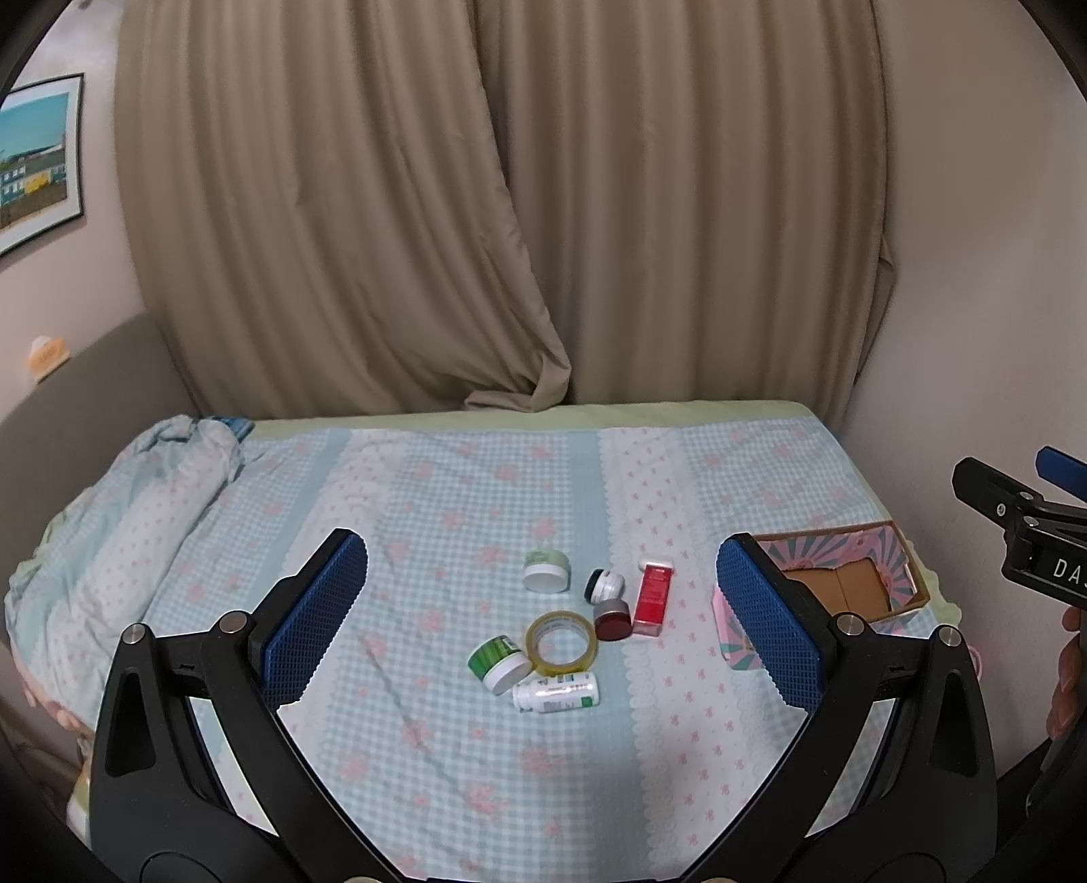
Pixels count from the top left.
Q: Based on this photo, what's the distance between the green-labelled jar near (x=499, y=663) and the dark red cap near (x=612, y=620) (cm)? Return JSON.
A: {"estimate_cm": 16.4}
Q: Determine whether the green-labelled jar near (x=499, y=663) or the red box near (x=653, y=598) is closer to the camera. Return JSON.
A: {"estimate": "green-labelled jar"}
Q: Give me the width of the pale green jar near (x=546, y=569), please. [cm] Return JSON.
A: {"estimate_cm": 7.1}
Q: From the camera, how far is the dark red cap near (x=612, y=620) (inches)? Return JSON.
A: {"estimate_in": 20.4}
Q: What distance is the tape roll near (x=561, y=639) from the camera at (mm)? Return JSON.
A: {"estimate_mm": 534}
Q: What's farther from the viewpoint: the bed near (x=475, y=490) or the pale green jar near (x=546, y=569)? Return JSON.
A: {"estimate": "bed"}
